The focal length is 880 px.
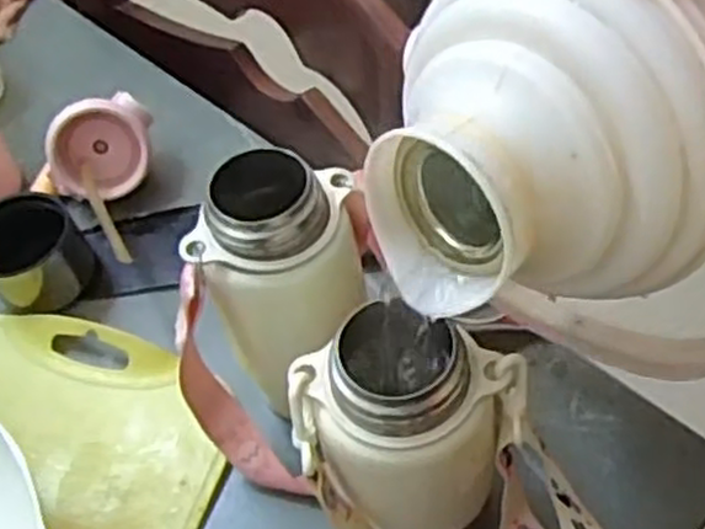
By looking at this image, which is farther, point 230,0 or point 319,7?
point 230,0

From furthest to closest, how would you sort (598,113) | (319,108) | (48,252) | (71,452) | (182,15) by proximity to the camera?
(182,15)
(319,108)
(48,252)
(71,452)
(598,113)

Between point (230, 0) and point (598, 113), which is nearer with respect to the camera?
point (598, 113)

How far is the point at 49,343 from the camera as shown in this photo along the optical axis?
1.942 feet

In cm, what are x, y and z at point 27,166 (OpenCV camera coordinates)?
(-26.0, -7.8, 73.0)

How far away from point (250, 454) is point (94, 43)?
441 mm

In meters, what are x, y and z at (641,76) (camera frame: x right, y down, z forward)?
(0.099, -0.064, 0.297)

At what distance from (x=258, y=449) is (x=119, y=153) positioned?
0.856 ft

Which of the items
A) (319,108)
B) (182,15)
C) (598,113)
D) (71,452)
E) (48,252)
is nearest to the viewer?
(598,113)

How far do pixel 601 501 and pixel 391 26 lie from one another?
0.335 m

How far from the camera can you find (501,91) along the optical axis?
0.306 metres

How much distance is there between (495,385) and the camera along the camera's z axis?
1.194 feet

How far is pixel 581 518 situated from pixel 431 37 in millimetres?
237

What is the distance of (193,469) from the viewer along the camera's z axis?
0.529m

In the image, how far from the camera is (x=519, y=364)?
1.199ft

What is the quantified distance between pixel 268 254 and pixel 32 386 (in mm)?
245

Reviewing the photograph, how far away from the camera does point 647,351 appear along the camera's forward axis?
45.2 centimetres

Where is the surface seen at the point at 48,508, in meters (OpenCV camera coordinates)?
(-0.180, 0.145, 0.527)

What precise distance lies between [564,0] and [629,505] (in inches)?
12.09

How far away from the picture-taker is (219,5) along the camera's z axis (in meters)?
0.748

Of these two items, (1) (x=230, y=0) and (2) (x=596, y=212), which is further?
(1) (x=230, y=0)

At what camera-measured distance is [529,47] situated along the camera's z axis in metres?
0.311

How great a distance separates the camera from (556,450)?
1.691 feet
